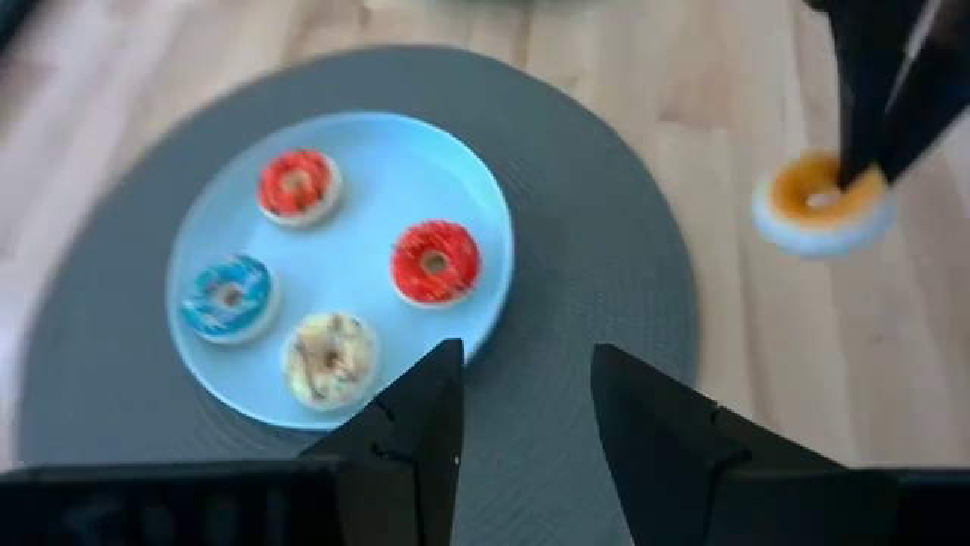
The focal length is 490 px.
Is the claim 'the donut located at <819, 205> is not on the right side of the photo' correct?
no
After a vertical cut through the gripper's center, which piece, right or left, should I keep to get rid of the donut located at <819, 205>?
left
